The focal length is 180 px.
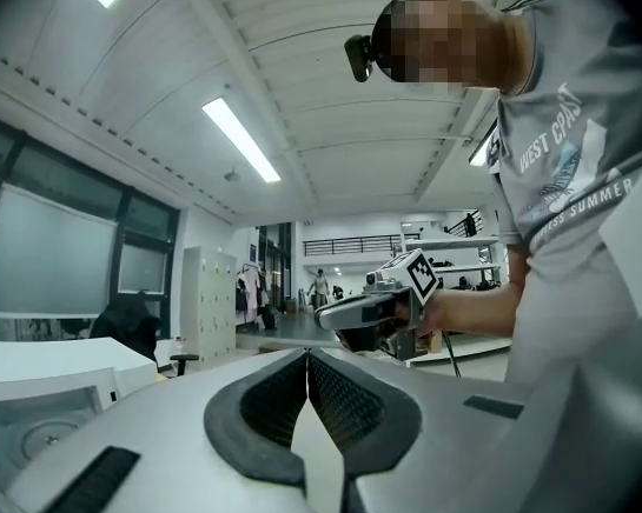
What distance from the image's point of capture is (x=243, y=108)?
1398 mm

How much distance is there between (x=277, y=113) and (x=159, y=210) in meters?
2.557

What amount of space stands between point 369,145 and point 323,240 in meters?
3.312

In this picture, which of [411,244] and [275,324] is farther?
[275,324]

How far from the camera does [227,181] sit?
8.476 feet

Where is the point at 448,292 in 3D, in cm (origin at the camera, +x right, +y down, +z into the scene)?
(20.7, 5.7, 25.4)

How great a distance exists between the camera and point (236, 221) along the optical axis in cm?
378.8

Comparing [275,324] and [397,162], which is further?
[275,324]

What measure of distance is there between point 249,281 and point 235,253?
0.745 m

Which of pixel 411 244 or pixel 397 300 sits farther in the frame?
pixel 411 244

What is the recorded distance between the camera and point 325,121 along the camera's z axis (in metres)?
1.679

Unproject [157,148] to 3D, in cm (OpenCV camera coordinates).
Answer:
(-208.3, -143.3, 155.9)

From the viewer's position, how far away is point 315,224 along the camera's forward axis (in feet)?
17.078

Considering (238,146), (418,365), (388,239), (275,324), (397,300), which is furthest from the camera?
(388,239)

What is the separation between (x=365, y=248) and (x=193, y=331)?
438.2 centimetres

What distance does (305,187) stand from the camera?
2.667m

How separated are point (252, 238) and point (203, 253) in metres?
2.238

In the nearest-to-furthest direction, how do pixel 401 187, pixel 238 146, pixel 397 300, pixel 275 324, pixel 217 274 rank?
pixel 397 300, pixel 238 146, pixel 217 274, pixel 401 187, pixel 275 324

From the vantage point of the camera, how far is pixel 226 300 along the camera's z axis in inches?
110.90

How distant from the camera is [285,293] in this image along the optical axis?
203.87 inches

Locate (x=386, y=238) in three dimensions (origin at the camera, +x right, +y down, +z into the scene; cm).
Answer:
(186.9, -52.0, 490.2)

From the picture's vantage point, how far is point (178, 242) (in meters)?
2.476

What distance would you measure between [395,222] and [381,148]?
3246 millimetres
